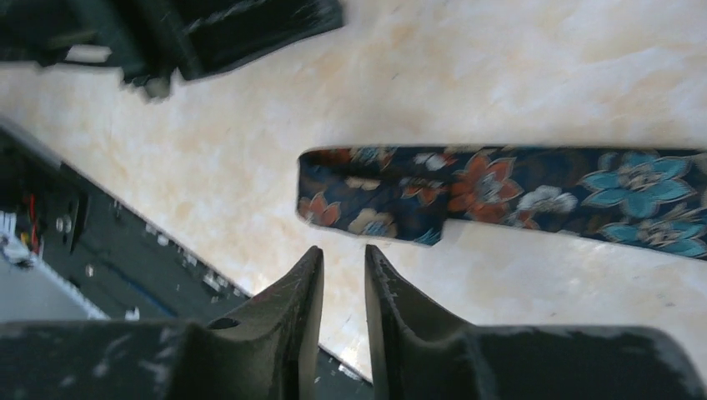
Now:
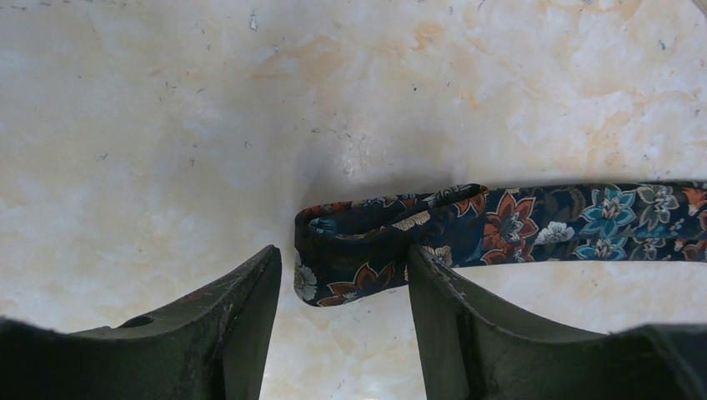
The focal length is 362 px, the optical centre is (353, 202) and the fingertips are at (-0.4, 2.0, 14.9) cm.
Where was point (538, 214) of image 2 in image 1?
[520, 176]
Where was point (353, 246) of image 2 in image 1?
[314, 176]
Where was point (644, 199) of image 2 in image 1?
[704, 170]
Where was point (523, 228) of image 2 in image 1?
[502, 190]
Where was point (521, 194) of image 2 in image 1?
[497, 154]
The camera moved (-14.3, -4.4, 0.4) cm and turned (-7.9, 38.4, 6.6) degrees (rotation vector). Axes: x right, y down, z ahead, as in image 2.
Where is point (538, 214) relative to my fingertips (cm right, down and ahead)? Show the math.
Same point in image 1: (520, 176)
Lens distortion: small
Corrected for the turn = (520, 176) rotated by (7.9, -38.4, -6.6) degrees = (259, 122)
Disparity in x = 259 - 538 = -279 px
Pixels from centre = 259 - 353 = -94 px
Depth = (focal length * move right - pixels from centre * move ahead) / disparity = (362 * (-14.3) - (-94) * 0.4) / (-279) = (-5176.6 - (-37.6)) / (-279) = -5139 / (-279) = 18.4 cm
Right of the camera = (x - centre x) * depth / focal length = (538 - 353) * 18.4 / 362 = 9.4 cm
Down from the camera = (y - centre y) * depth / focal length = (214 - 202) * 18.4 / 362 = 0.6 cm
From the fingertips = (right, down, depth) - fingertips = (9.4, 0.6, 18.4) - (-0.4, 2.0, 14.9) = (9.8, -1.4, 3.5) cm
Would the fingertips close on that exact spot? no
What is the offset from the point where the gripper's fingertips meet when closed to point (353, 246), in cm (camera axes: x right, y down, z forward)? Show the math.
Same point in image 1: (314, 176)
Lens distortion: small
Corrected for the turn = (314, 176) rotated by (7.9, -38.4, -6.6) degrees = (-17, 127)
Disparity in x = -17 - 353 = -370 px
Pixels from centre = -17 - 353 = -370 px
Depth = (focal length * move right - pixels from centre * move ahead) / disparity = (362 * (-14.3) - (-370) * 0.4) / (-370) = (-5176.6 - (-148)) / (-370) = -5028.6 / (-370) = 13.6 cm
Right of the camera = (x - centre x) * depth / focal length = (353 - 353) * 13.6 / 362 = 0.0 cm
Down from the camera = (y - centre y) * depth / focal length = (246 - 202) * 13.6 / 362 = 1.7 cm
From the fingertips = (right, down, depth) - fingertips = (0.0, 1.7, 13.6) - (-0.4, 2.0, 14.9) = (0.4, -0.3, -1.3) cm
Would the fingertips close on that exact spot? maybe
